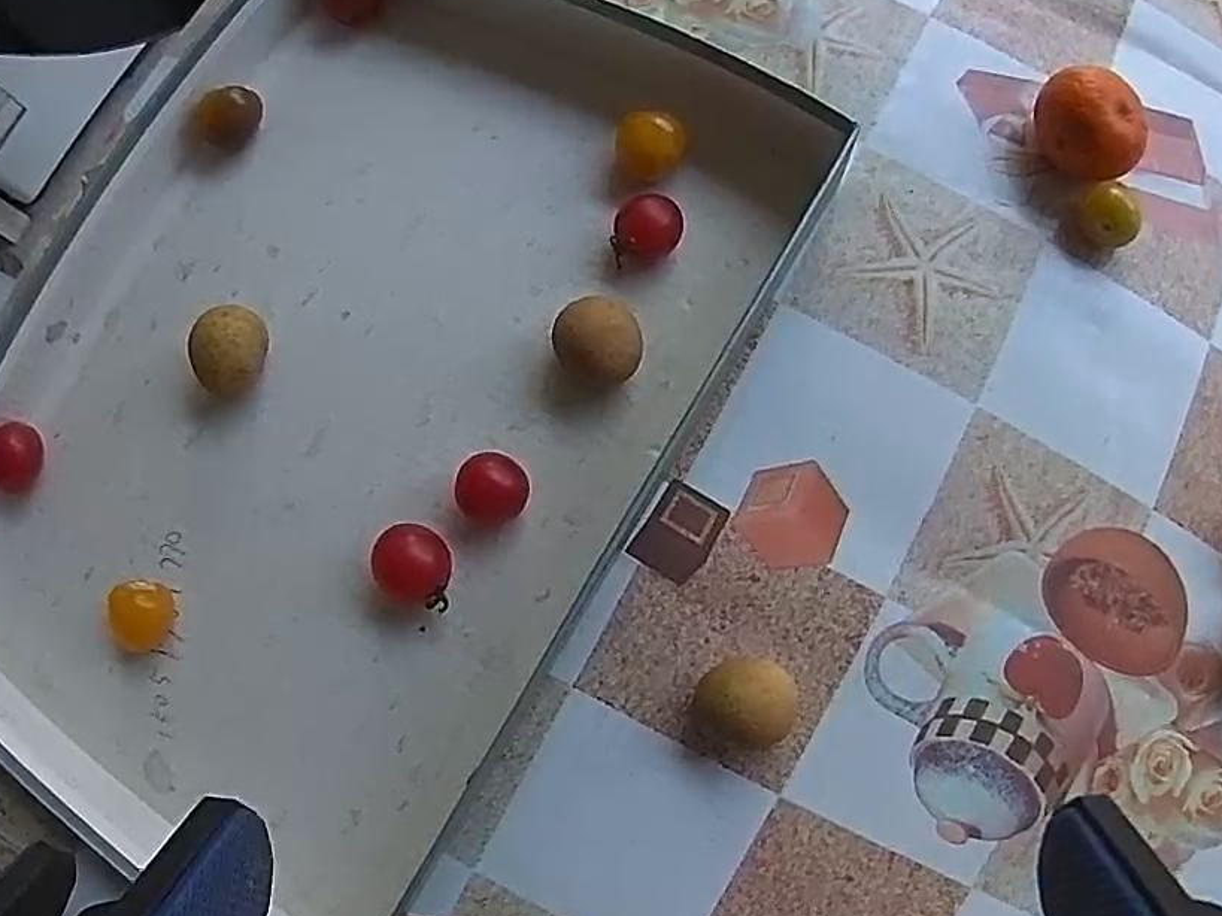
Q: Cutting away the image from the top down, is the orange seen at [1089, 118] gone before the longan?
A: yes
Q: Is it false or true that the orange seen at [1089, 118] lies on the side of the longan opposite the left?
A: true
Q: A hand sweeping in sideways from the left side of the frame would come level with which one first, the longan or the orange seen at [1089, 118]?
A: the longan
